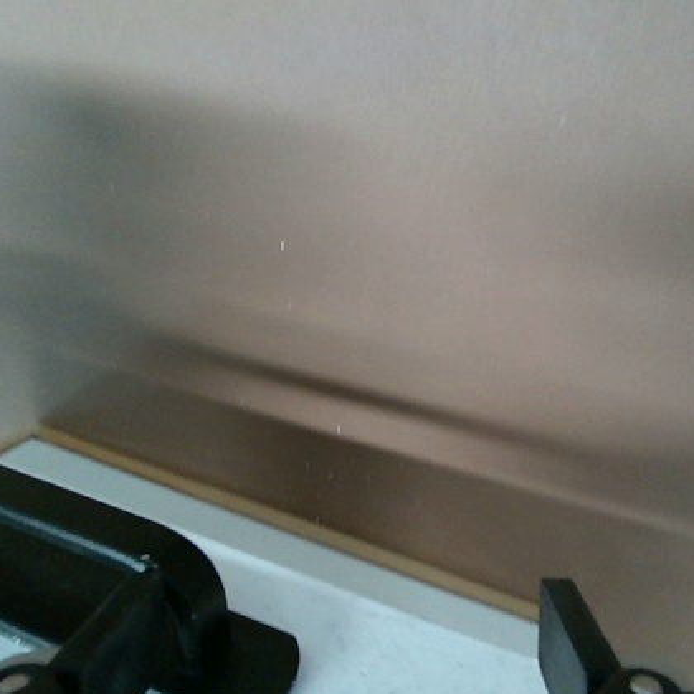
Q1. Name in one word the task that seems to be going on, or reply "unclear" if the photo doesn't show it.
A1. Unclear

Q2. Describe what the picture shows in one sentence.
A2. Black gripper parts reach in from the bottom edge over a whitish surface, with a tan strip running between it and a smooth, brownish-grey, slightly reflective panel.

Q3. Need to know: does aligning with the spot seen at (17, 531) require a leftward move of the jaws? (Y/N)
A3. Y

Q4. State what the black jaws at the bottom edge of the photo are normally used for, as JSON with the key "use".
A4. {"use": "gripping and holding objects"}

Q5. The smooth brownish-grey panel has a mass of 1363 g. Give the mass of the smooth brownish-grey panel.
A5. 1363 g

